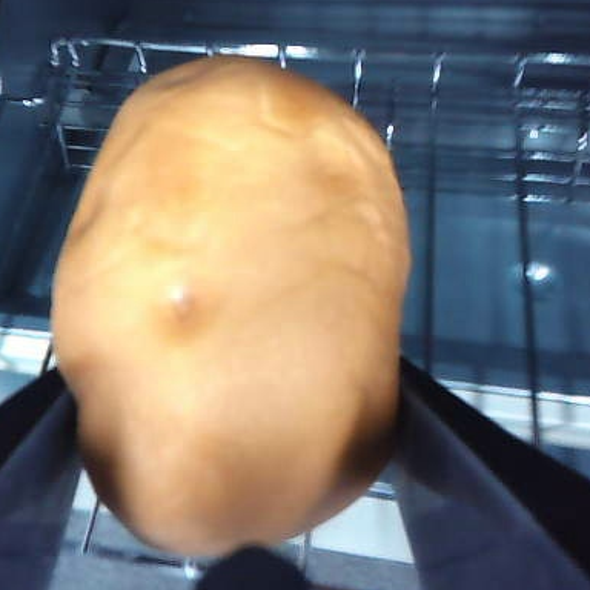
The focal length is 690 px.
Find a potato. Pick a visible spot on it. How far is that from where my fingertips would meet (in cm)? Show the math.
Where the fingertips would meet: pixel (243, 367), depth ≈ 13.4 cm
Potato: pixel (234, 266), depth ≈ 9.3 cm
Ahead = object depth − fingertip depth = 9.3 − 13.4 = -4.1 cm
Right of the fingertips ≈ -0.1 cm
Down from the fingertips ≈ -2.2 cm
Distance = √(ahead² + right² + down²) = √((-4.1)² + (-0.1)² + (-2.2)²) = 4.7 cm
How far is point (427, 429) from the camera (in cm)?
10.4
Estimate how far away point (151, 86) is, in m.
0.113
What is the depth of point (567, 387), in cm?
19.8
